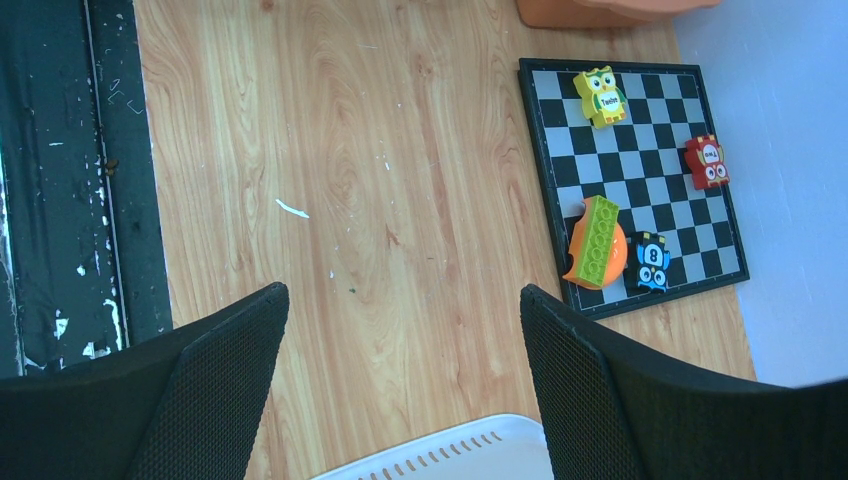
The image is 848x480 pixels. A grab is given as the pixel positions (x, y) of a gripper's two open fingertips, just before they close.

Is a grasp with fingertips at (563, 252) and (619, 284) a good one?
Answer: Yes

